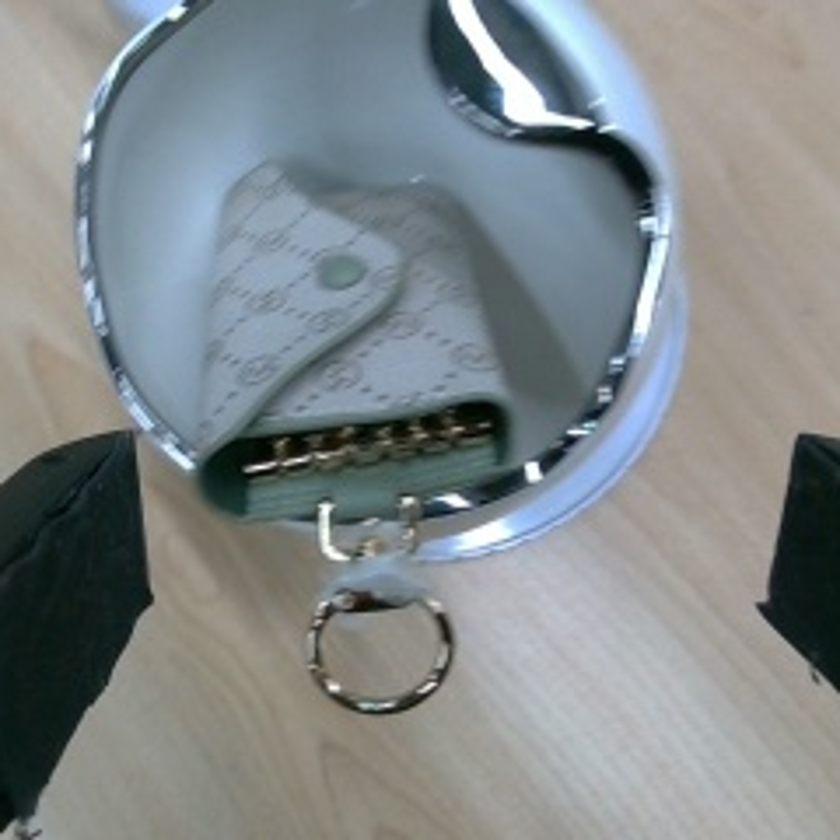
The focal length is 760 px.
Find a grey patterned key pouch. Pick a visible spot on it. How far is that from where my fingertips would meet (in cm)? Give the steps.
Where the fingertips would meet: at (450, 463), depth ≈ 11.2 cm
Grey patterned key pouch: at (351, 390), depth ≈ 14.9 cm
Forward = object depth − fingertip depth = 14.9 − 11.2 = 3.7 cm
Right of the fingertips ≈ -1.6 cm
Down from the fingertips ≈ -1.2 cm
Straight-line distance = √(forward² + right² + down²) = √(3.7² + (-1.6)² + (-1.2)²) = 4.2 cm
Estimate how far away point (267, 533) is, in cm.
23.4
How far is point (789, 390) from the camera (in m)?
0.25
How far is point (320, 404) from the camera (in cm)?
14.6
